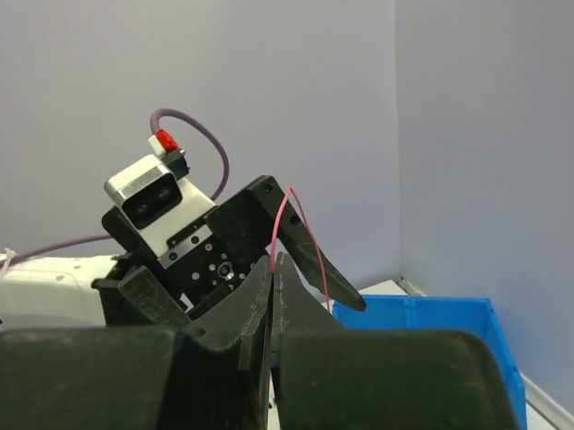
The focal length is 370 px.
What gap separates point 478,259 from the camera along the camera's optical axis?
2.352ft

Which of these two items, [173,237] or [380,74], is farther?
[380,74]

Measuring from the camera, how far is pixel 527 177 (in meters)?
0.57

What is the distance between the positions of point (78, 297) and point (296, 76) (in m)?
0.56

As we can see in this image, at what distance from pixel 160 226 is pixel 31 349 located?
255 millimetres

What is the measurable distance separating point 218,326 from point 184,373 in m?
0.04

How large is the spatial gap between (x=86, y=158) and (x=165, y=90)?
18.5 cm

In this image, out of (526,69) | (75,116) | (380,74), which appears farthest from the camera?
(380,74)

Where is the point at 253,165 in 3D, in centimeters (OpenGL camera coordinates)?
(-6.9, 10.3, -76.1)

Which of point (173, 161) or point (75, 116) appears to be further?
point (75, 116)

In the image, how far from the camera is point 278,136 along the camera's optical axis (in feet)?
2.48

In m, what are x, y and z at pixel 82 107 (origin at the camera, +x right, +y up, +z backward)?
(-0.347, 0.184, -0.619)

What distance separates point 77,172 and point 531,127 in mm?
751

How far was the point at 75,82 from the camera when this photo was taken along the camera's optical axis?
602mm

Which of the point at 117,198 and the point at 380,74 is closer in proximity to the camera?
the point at 117,198

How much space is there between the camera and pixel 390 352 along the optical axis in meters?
0.03

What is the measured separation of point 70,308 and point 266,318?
360mm

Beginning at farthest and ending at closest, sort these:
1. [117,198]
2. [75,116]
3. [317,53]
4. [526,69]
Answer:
[317,53] → [75,116] → [526,69] → [117,198]

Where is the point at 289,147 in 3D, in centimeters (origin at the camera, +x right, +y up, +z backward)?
(0.6, 14.2, -77.3)

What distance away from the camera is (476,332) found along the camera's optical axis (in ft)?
2.36

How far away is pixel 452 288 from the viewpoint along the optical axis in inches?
32.11

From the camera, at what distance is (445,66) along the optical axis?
0.66 m

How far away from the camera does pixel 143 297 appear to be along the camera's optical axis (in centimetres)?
24.2
